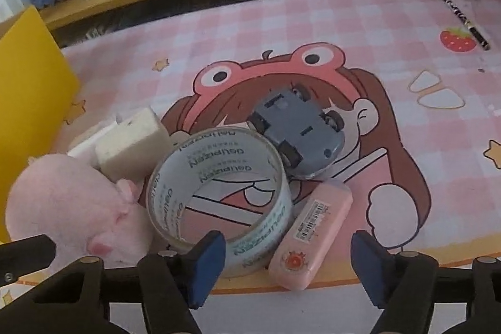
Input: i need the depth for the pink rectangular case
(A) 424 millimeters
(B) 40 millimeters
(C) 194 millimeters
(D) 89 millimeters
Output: C
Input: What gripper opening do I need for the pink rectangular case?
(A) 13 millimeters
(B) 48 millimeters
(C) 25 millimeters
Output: C
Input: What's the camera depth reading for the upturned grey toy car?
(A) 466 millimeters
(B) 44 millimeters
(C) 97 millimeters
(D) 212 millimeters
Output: D
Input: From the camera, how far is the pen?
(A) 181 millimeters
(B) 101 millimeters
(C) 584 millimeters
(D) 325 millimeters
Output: D
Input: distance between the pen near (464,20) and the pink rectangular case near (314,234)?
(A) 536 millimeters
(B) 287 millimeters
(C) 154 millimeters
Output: B
